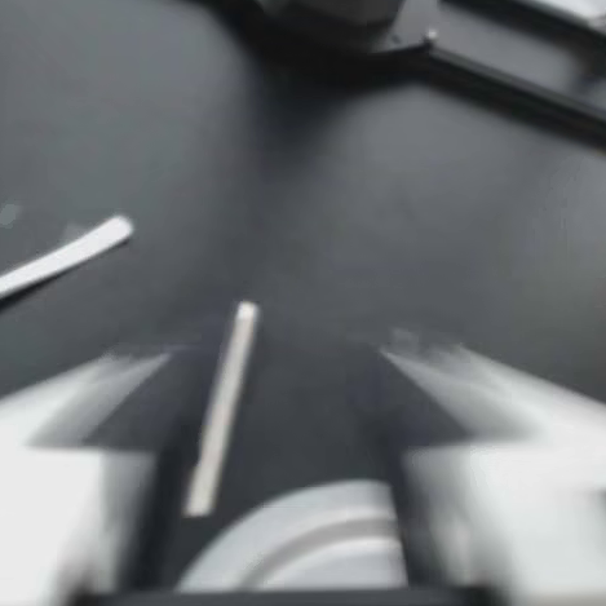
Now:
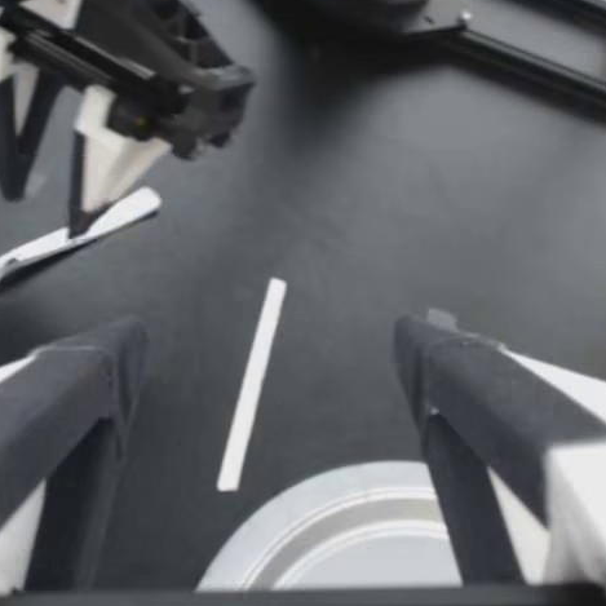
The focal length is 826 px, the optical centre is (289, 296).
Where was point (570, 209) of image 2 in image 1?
[533, 225]
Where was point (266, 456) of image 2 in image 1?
[236, 480]
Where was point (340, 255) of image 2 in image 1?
[308, 277]
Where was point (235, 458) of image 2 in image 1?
[206, 482]
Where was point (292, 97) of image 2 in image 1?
[262, 119]
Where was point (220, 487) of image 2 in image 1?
[191, 513]
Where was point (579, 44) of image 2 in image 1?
[544, 57]
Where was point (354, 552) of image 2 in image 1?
[321, 571]
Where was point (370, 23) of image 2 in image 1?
[337, 44]
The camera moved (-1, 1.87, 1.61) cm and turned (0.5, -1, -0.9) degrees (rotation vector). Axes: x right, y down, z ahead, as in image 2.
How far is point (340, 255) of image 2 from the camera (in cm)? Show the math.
Same point in image 1: (308, 277)
Lens distortion: small
Without the rotation = (308, 277) rotated by (-0.5, 1, 0.9) degrees = (323, 285)
Disparity in y = 285 - 255 = 30 px
Pixels from centre = 285 - 296 = -11 px
Depth = (focal length * move down - pixels from centre * move ahead) / disparity = (826 * 1.87 - (-11) * 1.61) / 30 = (1544.62 - (-17.71)) / 30 = 1562.33 / 30 = 52.1 cm
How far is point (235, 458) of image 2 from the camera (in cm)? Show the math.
Same point in image 1: (206, 482)
Lens distortion: small
Without the rotation = (206, 482) rotated by (-0.5, 1, 0.9) degrees = (217, 488)
Disparity in y = 488 - 458 = 30 px
Pixels from centre = 488 - 296 = 192 px
Depth = (focal length * move down - pixels from centre * move ahead) / disparity = (826 * 1.87 - 192 * 1.61) / 30 = (1544.62 - 309.12) / 30 = 1235.5 / 30 = 41.2 cm
